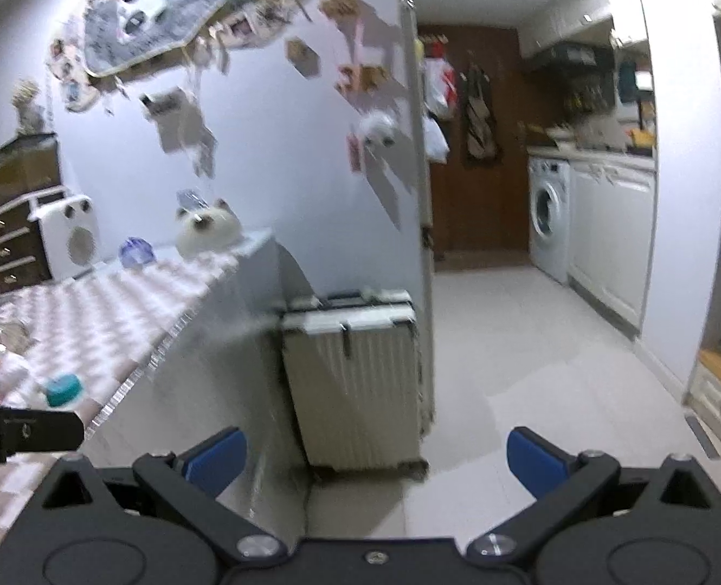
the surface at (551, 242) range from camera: 100.2 inches
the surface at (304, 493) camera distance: 41.8 inches
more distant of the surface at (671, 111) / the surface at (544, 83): the surface at (544, 83)
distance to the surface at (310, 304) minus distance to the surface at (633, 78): -28.5 inches
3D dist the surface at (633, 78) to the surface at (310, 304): 95.5 inches
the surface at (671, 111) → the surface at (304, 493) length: 75.1 inches
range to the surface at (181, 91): 37.7 inches
